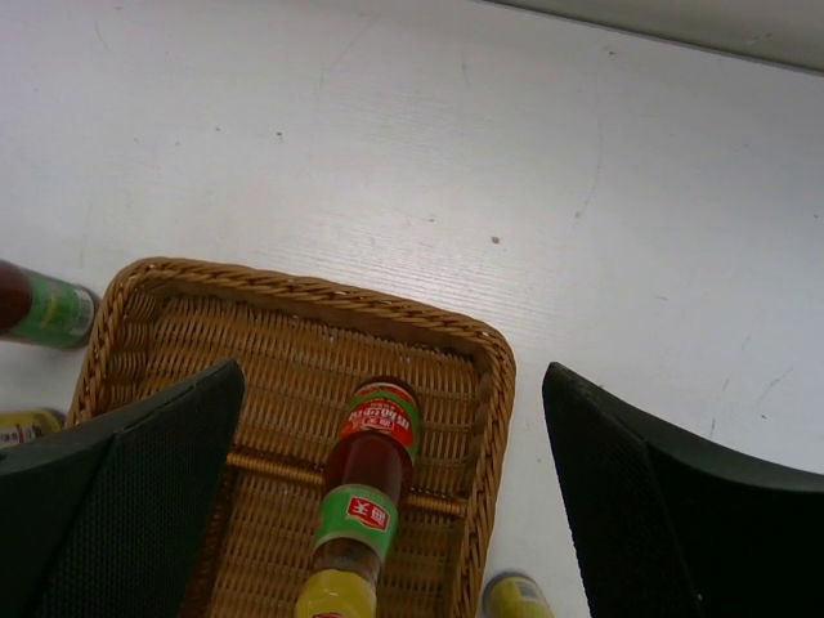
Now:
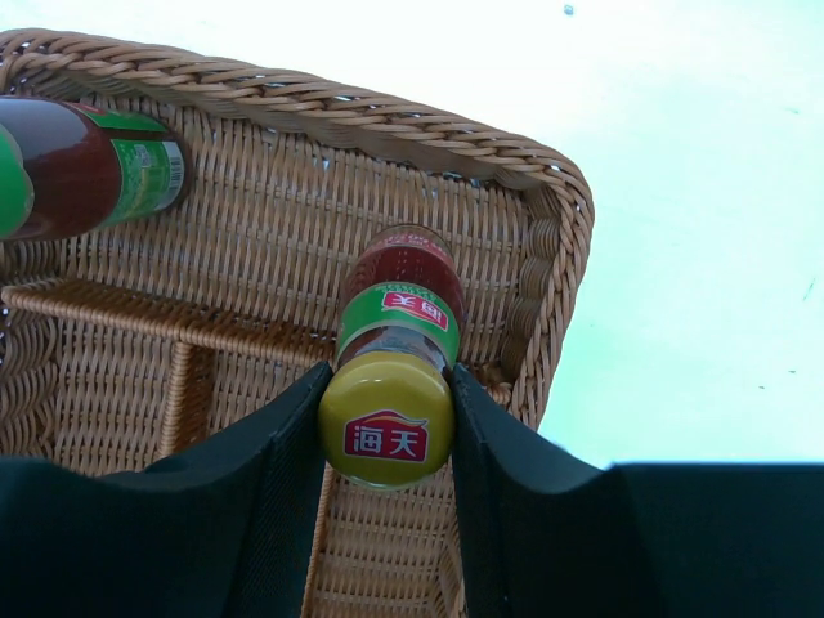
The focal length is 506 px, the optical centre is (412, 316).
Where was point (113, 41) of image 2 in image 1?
[204, 262]
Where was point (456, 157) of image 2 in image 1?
[418, 329]
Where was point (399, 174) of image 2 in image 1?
[383, 345]
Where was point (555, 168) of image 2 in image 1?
[485, 333]
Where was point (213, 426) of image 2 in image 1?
[225, 551]
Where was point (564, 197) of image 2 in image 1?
[493, 353]
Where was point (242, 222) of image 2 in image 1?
[269, 380]
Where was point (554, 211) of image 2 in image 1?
[488, 365]
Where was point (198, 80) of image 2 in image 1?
[252, 283]
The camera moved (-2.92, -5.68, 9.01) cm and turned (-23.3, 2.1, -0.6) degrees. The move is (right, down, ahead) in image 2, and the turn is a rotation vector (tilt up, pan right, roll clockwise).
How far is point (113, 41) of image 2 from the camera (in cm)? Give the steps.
Same point in image 1: (204, 262)
Lens distortion: small
Corrected for the turn = (204, 262) rotated by (23.3, -2.1, 0.6) degrees = (152, 25)
Disparity in x = 152 - 113 = 39 px
Pixels from centre = 152 - 412 = -260 px
Depth = (focal length · move right - pixels from centre · move ahead) / disparity = (506 · (-2.92) - (-260) · 9.01) / 39 = (-1477.52 - (-2342.6)) / 39 = 865.08 / 39 = 22.2 cm
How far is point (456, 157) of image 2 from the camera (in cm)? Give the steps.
Same point in image 1: (418, 329)
Lens distortion: small
Corrected for the turn = (418, 329) rotated by (23.3, -2.1, 0.6) degrees = (400, 113)
Disparity in x = 400 - 456 = -56 px
Pixels from centre = 400 - 412 = -12 px
Depth = (focal length · move right - pixels from centre · move ahead) / disparity = (506 · (-2.92) - (-12) · 9.01) / (-56) = (-1477.52 - (-108.12)) / (-56) = -1369.4 / (-56) = 24.5 cm
